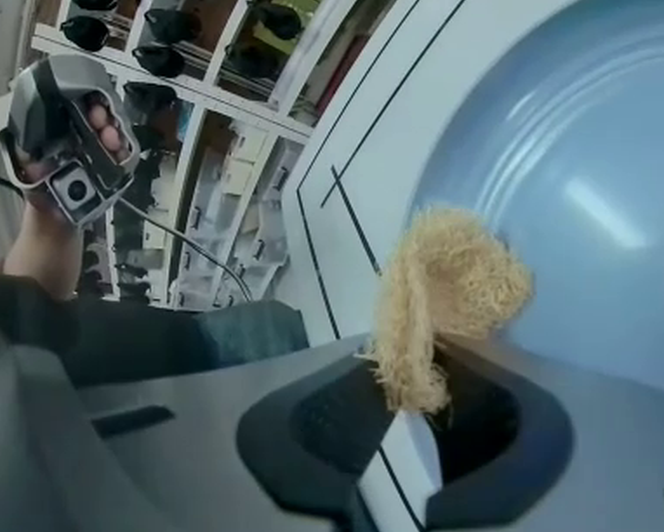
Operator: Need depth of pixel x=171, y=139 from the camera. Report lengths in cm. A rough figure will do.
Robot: 153 cm
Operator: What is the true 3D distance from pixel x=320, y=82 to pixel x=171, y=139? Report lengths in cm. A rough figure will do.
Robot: 113 cm
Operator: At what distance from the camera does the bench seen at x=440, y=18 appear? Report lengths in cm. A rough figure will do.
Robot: 15 cm
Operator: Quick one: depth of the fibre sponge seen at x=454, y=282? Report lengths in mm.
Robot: 99 mm
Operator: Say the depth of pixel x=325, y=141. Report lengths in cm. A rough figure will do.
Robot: 30 cm
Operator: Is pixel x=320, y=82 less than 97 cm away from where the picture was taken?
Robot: No
